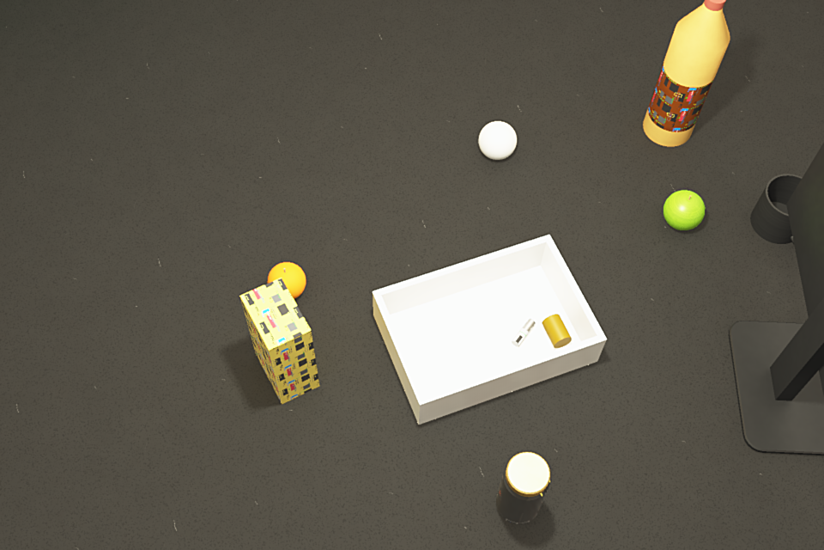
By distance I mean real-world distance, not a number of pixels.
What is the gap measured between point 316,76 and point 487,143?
36.8 cm

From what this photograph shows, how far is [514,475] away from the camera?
1.260 m

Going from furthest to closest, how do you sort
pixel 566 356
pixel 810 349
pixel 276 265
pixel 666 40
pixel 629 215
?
pixel 666 40 > pixel 629 215 > pixel 276 265 > pixel 566 356 > pixel 810 349

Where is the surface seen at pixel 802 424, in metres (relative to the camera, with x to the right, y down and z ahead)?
(0.587, 0.224, 1.437)

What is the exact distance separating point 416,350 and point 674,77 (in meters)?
0.624

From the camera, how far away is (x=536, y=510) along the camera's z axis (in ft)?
4.335

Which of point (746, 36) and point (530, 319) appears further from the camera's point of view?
point (746, 36)

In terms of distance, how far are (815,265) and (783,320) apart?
0.170 m

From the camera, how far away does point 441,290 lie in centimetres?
152.8

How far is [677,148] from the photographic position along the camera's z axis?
1.720 m

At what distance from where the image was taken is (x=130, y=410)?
144.1 centimetres

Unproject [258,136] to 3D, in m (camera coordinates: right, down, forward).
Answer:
(-0.275, -0.249, 1.718)

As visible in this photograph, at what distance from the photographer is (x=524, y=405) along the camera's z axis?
4.777 feet

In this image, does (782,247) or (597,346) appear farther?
(782,247)

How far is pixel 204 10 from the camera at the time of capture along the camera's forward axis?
6.163 ft

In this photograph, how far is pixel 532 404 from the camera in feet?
4.780

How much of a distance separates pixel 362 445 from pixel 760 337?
25.55 inches

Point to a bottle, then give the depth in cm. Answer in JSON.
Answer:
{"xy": [687, 74], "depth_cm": 156.8}

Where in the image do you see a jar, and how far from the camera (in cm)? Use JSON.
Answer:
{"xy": [523, 488], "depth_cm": 125.1}
